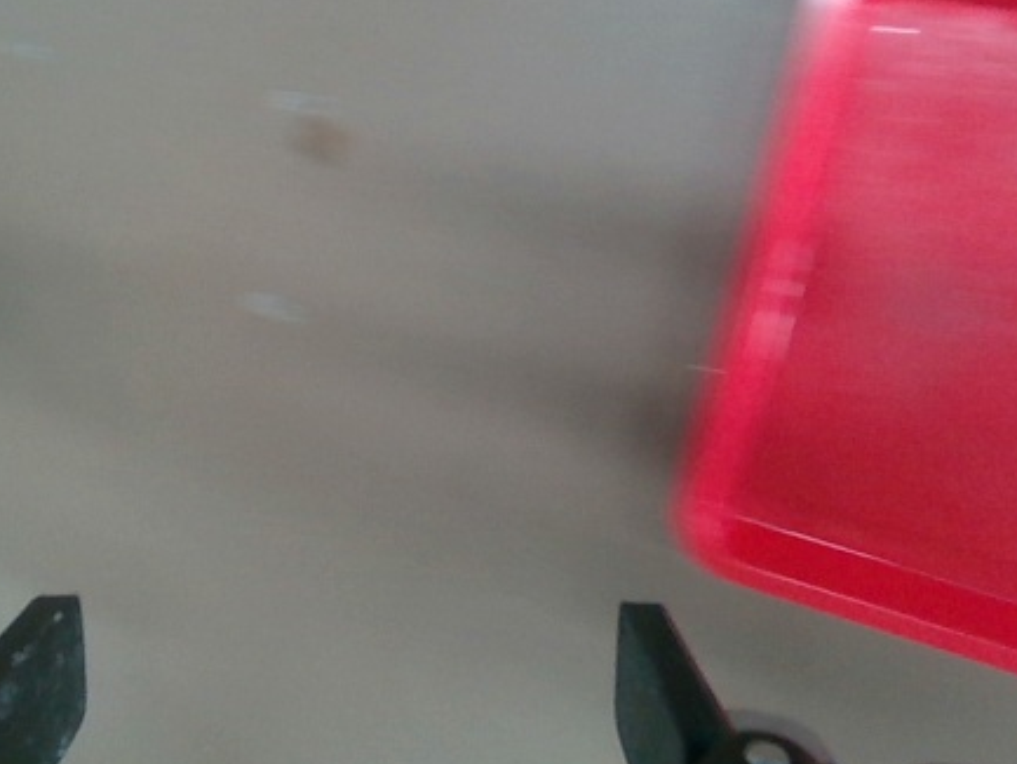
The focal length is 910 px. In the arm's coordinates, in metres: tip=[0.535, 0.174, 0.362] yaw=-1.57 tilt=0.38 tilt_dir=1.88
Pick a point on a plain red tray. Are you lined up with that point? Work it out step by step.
Plain red tray: at (926, 457)
Going straight down, the gripper lands at: (630, 253)
Gap right in the picture ≈ 0.157 m
Gap up in the picture ≈ -0.099 m
Picture right, in the arm's axes = (cos(yaw), sin(yaw)) = (cos(-1.57), sin(-1.57)) = (0.001, -1.000)
Picture up, in the arm's axes = (-sin(yaw), cos(yaw)) = (1.000, 0.001)
Move = gap right × picture right + gap up × picture up = 0.157 × (0.001, -1.000) + (-0.099) × (1.000, 0.001) = (-0.099, -0.157) m
Goal = tip + move = (0.535, 0.174) + (-0.099, -0.157) = (0.436, 0.017) m
Length of the move = √((-0.099)² + (-0.157)²) = 0.186 m
Lined up (within 0.02 m)? 0.186 ≥ 0.02, so no
